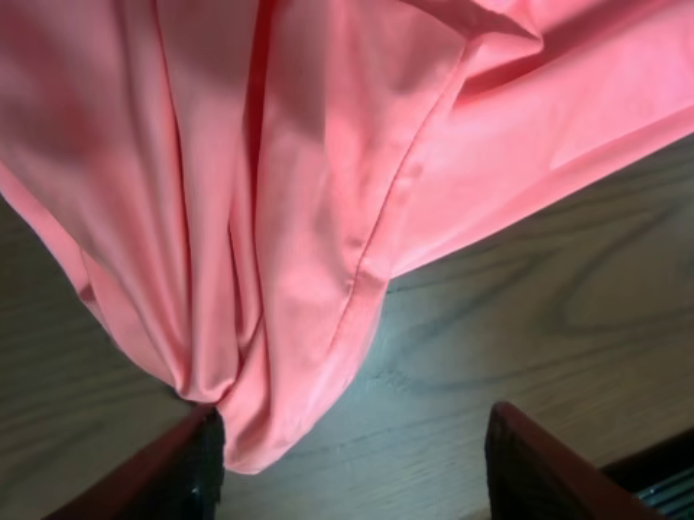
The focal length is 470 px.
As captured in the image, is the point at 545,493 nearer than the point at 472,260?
Yes

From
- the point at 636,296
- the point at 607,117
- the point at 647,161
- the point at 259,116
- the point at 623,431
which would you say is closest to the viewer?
the point at 259,116

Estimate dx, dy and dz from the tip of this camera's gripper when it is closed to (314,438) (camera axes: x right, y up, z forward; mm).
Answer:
(-16, -60, 151)

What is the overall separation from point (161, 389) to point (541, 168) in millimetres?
194

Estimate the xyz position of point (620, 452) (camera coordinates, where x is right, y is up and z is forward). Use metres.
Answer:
(0.196, -0.138, 0.334)

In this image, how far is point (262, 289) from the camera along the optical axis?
0.490 ft

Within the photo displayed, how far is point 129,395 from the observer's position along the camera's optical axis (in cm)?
20.3

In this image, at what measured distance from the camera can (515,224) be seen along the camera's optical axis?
0.724 ft

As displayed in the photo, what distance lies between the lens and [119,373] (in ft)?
0.648

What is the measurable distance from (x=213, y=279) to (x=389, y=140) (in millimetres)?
70

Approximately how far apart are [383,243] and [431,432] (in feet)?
0.508

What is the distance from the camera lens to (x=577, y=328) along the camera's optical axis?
10.42 inches

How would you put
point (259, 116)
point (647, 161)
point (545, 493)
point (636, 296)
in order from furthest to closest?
point (636, 296) > point (647, 161) > point (259, 116) > point (545, 493)

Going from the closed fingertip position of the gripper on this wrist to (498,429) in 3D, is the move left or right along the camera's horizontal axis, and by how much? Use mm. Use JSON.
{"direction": "right", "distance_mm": 29}

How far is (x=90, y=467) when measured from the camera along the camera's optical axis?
0.214 metres

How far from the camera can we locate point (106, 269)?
0.471 ft

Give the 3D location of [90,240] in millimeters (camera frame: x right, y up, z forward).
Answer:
(-76, 6, 138)

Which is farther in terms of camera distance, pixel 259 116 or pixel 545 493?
pixel 259 116

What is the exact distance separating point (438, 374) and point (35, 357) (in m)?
0.186

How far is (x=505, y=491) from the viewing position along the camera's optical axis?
0.082 metres

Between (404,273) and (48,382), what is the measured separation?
15.7cm

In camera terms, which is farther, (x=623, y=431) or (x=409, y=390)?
(x=623, y=431)

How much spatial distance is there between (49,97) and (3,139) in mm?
18

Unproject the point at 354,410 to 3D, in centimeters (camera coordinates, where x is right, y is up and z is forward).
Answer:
(0.4, -7.9, 24.5)

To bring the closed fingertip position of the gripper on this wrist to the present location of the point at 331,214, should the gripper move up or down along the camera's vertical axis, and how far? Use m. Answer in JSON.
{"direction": "up", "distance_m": 0.048}

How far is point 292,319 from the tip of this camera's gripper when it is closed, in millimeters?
62

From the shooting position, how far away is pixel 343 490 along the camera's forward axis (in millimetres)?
270
